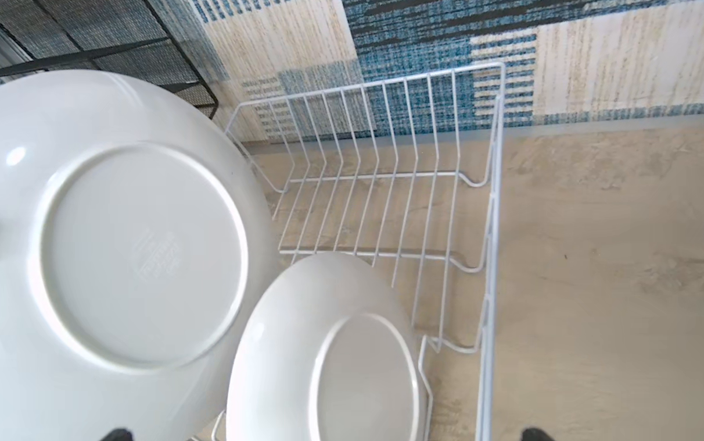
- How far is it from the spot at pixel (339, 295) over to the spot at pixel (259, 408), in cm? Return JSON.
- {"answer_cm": 8.6}
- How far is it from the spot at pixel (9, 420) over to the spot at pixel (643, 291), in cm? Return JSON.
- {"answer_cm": 44.7}
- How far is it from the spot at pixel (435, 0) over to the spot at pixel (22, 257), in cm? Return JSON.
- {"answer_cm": 44.8}
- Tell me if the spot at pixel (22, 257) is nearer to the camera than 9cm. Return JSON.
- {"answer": false}
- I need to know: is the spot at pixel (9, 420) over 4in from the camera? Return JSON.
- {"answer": true}
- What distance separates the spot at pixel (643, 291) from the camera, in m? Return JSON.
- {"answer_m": 0.356}
